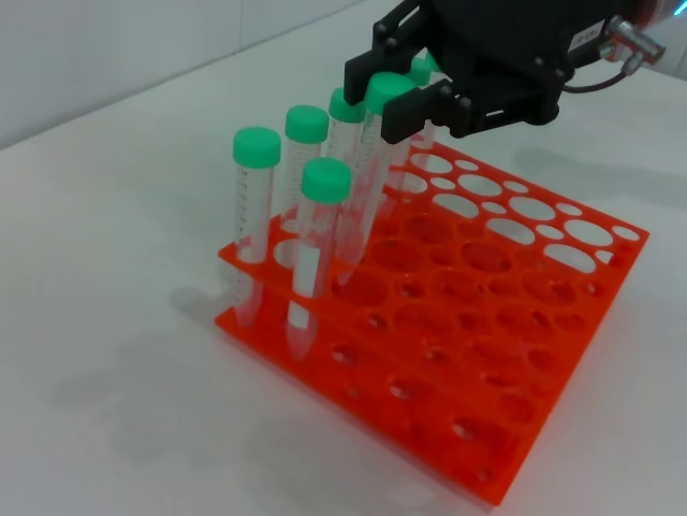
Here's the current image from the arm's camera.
1. Camera distance of the spot at pixel 110,218?
~38.8 centimetres
2. Estimate the camera's range to the spot at pixel 601,96.
~70.6 centimetres
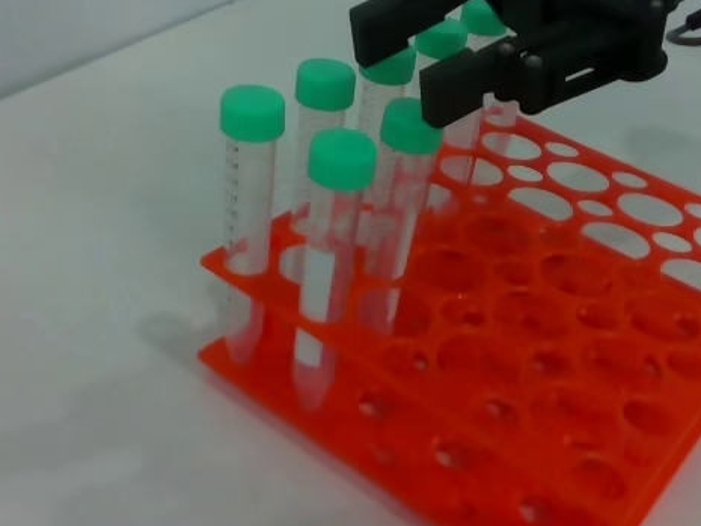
3. Camera distance of the spot at pixel 195,477?
~29.3 centimetres
4. Estimate the camera's range to the spot at pixel 255,388.
~32.2 centimetres
